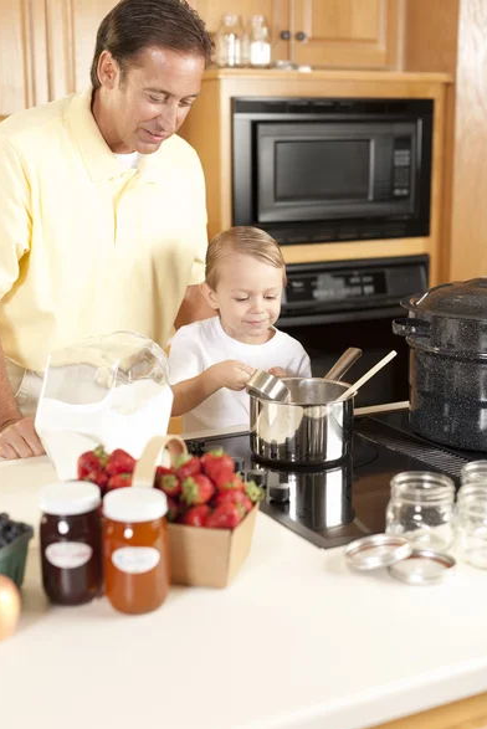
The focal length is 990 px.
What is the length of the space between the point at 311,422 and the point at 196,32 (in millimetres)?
787

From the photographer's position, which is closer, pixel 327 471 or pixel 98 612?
pixel 98 612

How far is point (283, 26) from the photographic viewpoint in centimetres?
323

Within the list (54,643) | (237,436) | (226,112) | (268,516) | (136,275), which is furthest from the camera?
(226,112)

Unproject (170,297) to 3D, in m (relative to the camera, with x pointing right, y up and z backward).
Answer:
(-0.16, 0.15, -2.15)

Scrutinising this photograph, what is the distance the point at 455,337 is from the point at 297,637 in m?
0.70

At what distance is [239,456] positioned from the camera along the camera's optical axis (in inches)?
61.8

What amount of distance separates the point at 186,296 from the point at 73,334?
0.35 m

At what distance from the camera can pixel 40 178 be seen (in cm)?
191

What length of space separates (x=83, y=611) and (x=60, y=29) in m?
2.23

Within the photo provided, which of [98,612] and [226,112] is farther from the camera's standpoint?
[226,112]

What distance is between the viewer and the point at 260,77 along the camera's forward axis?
2.97 m

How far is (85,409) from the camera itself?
133 cm

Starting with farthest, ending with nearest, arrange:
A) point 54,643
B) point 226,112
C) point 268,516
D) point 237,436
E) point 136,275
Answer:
point 226,112 → point 136,275 → point 237,436 → point 268,516 → point 54,643

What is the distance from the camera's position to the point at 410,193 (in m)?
3.33

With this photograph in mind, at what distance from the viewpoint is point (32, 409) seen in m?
2.06

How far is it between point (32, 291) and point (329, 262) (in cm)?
142

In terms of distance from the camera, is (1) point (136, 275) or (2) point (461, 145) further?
(2) point (461, 145)

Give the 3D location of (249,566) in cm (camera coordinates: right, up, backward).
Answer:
(1, -24, -118)

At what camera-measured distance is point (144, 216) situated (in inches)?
80.2

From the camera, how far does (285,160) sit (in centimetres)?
308

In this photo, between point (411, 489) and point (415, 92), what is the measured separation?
2305mm

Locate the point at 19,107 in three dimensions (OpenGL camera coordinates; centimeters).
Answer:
(-66, 76, -290)
